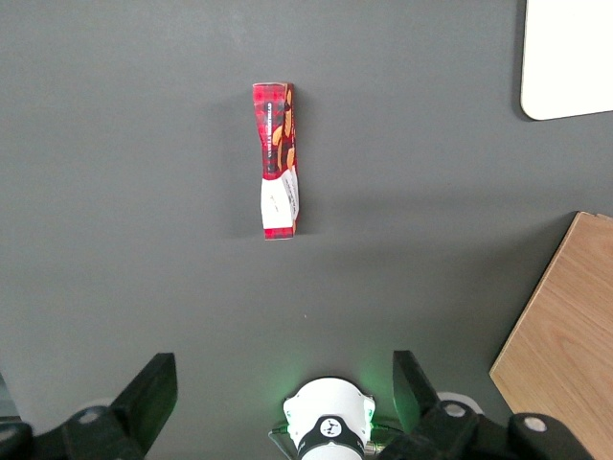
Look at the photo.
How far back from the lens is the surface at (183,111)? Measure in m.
0.565
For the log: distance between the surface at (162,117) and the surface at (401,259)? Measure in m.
0.454
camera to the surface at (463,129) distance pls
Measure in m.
0.568
